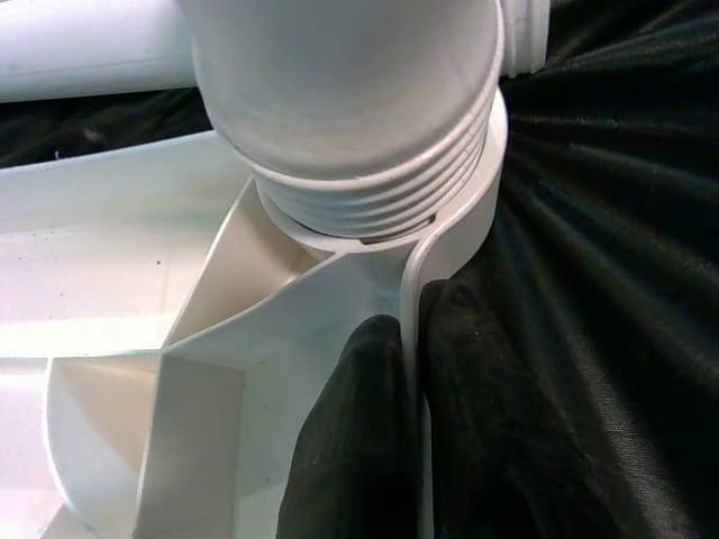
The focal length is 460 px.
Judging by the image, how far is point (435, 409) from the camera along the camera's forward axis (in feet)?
0.23

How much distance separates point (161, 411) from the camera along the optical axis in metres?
0.12

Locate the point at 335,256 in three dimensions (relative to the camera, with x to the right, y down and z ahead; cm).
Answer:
(-0.7, -0.2, 9.6)

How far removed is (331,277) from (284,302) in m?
0.02

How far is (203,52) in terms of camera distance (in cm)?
7.0

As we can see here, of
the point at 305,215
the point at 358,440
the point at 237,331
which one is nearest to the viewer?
the point at 358,440

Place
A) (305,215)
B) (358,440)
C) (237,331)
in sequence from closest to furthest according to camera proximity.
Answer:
(358,440) → (305,215) → (237,331)

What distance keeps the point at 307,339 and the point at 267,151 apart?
0.07 metres

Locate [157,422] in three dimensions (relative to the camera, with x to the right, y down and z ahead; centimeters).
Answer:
(-5.5, 4.0, 11.8)

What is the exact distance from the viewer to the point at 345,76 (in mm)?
64

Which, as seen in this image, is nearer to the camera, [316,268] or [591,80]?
[316,268]

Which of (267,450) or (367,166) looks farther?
(267,450)

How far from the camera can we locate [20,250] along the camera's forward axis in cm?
19.5

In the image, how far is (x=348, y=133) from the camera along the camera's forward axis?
0.07 meters

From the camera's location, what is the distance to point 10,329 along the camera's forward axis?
7.36 inches

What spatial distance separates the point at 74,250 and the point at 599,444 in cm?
19.8

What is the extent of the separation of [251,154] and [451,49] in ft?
0.12

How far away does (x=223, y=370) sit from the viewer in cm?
13.3

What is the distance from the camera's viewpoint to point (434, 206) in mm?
87

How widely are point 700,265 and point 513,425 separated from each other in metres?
0.08

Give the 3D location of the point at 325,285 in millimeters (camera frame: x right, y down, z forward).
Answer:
(-10, 4, 105)
